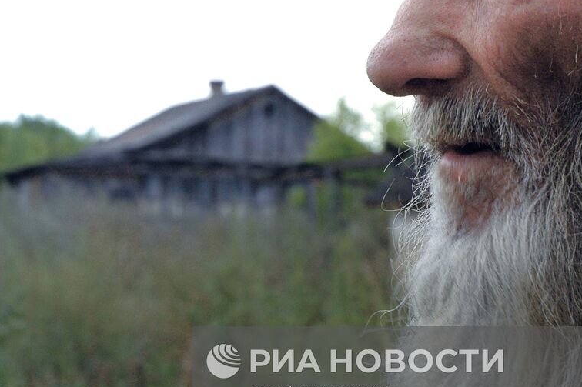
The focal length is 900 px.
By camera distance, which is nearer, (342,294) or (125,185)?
(342,294)

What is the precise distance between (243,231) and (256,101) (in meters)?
10.5

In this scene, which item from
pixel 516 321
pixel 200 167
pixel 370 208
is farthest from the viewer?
pixel 200 167

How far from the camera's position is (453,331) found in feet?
4.83

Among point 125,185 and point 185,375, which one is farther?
point 125,185

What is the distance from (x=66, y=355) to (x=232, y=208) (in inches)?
212

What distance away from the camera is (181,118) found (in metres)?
18.6

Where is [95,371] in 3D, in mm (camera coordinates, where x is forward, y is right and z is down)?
(6914, -1508, 1377)

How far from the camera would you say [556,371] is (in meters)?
1.34

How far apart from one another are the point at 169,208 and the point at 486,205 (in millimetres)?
14340

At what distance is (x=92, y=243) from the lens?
349 inches

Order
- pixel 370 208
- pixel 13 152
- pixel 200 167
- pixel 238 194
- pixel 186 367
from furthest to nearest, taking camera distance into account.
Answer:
pixel 13 152 > pixel 238 194 > pixel 200 167 > pixel 370 208 > pixel 186 367

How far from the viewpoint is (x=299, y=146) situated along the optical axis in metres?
21.9

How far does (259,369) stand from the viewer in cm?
190

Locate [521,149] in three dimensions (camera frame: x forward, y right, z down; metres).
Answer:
(1.36, 0.34, -0.07)

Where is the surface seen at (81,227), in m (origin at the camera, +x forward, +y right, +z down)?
(10.14, -2.39, 0.39)

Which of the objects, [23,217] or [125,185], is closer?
[23,217]

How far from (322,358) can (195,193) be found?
51.0 ft

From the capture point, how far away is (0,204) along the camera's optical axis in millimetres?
11292

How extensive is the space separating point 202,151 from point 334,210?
9947mm

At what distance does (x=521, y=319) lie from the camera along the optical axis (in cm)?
136

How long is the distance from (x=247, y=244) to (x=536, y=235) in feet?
25.6

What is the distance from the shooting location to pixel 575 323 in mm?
1336
